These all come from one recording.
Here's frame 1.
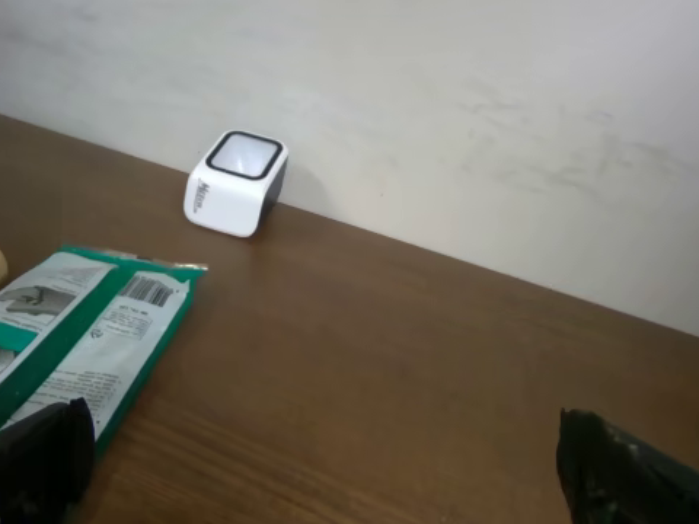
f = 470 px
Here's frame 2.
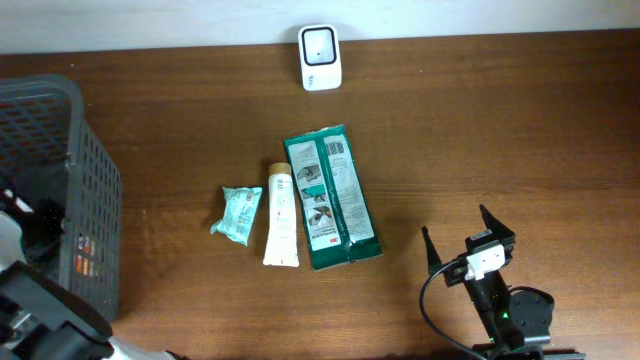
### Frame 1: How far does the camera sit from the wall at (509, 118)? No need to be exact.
About 22 inches.

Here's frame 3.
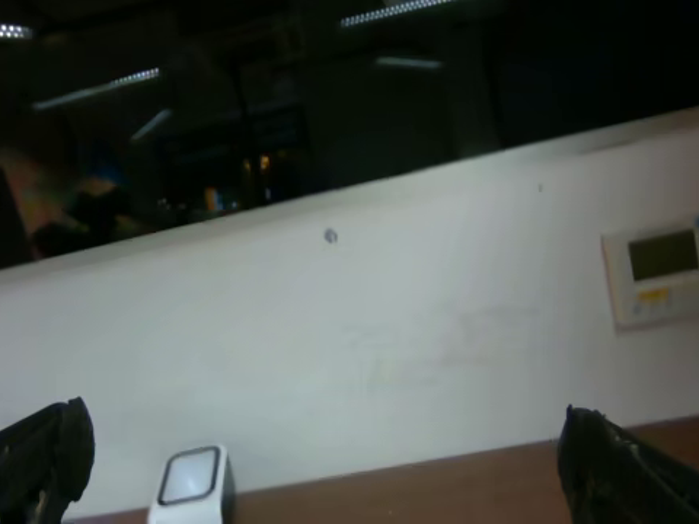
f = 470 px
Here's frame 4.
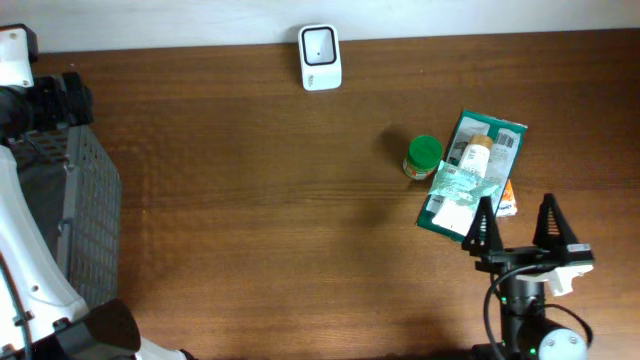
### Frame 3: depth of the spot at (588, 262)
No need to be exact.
I'd say 25 inches.

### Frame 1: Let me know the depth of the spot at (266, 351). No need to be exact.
It's about 15 inches away.

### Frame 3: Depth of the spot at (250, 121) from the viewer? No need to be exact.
About 24 inches from the camera.

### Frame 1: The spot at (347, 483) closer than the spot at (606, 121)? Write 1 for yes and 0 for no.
1

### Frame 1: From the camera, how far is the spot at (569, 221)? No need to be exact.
I'd estimate 23 inches.

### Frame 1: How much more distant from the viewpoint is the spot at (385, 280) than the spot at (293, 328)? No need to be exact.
My estimate is 5 inches.

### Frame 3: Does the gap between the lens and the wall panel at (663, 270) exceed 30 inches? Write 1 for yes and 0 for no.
0

